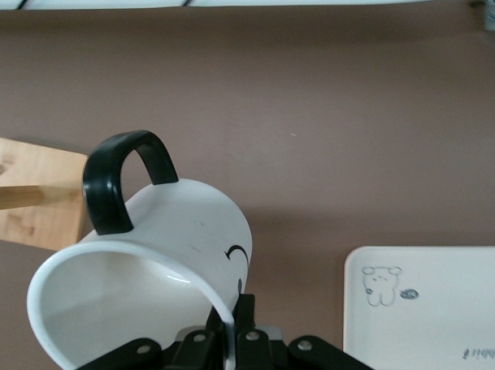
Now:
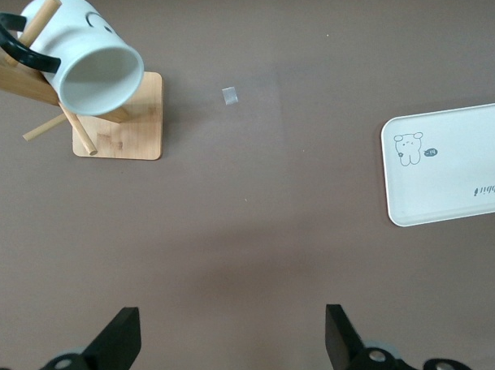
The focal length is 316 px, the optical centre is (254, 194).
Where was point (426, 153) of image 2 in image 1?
[403, 295]
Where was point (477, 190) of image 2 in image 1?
[468, 351]
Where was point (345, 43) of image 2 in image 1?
[313, 146]
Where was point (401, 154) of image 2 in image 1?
[369, 291]
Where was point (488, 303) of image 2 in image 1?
out of view
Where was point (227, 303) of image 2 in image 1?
out of view
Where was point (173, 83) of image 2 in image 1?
hidden
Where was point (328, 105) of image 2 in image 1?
[284, 219]
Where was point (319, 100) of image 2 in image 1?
[272, 210]
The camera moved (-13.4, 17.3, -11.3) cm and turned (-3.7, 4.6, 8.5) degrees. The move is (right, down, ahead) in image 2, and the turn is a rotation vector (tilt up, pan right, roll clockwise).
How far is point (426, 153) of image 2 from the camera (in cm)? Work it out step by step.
In image 1: (403, 295)
Lens distortion: small
Corrected for the turn = (403, 295) rotated by (3.7, -4.6, -8.5) degrees = (382, 250)
Disparity in y = 250 − 153 = 97 px
Pixels from centre = 250 − 194 = 56 px
Depth = (focal length × move down − pixels from centre × move ahead) / disparity = (316 × 17.3 − 56 × (-11.3)) / 97 = (5466.8 − (-632.8)) / 97 = 6099.6 / 97 = 62.9 cm
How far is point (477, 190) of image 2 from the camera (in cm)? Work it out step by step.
In image 1: (468, 351)
Lens distortion: small
Corrected for the turn = (468, 351) rotated by (3.7, -4.6, -8.5) degrees = (446, 291)
Disparity in y = 291 − 190 = 101 px
Pixels from centre = 291 − 194 = 97 px
Depth = (focal length × move down − pixels from centre × move ahead) / disparity = (316 × 17.3 − 97 × (-11.3)) / 101 = (5466.8 − (-1096.1)) / 101 = 6562.9 / 101 = 65.0 cm
